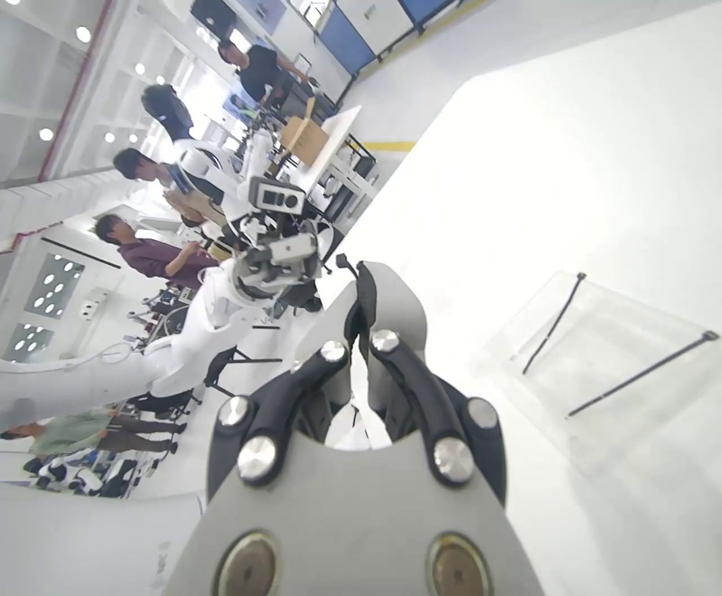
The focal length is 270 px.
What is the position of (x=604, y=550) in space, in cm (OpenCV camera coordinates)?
(15.2, 16.9, 16.0)

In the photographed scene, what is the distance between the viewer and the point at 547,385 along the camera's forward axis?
22.1 cm

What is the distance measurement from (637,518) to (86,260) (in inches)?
244.11

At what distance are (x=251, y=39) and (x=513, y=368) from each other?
536.2 centimetres

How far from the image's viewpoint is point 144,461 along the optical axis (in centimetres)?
437.4

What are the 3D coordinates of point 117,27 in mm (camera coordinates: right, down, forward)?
(-3806, -3929, 3774)

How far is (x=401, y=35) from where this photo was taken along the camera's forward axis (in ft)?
10.182

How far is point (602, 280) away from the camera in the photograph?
0.731 feet

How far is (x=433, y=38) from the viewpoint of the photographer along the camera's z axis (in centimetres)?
252.2

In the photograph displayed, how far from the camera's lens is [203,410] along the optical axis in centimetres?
348.0

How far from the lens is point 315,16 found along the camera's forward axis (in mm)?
3696

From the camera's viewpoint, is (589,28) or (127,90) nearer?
(589,28)

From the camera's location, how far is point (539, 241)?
0.279 metres

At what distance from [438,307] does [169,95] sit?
5.946 feet

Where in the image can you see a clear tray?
[615,339]

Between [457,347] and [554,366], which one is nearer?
[554,366]

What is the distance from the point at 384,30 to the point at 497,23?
2105 mm

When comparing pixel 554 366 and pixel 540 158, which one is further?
pixel 540 158
